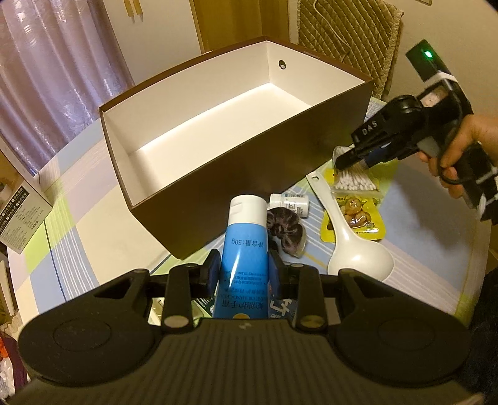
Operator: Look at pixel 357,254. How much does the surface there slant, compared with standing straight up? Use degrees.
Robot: 79
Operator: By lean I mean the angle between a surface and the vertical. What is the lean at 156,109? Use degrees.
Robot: 1
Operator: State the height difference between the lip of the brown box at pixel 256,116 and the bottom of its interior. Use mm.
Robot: 114
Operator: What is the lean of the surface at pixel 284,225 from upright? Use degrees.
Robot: 75
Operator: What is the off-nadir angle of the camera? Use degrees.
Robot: 33
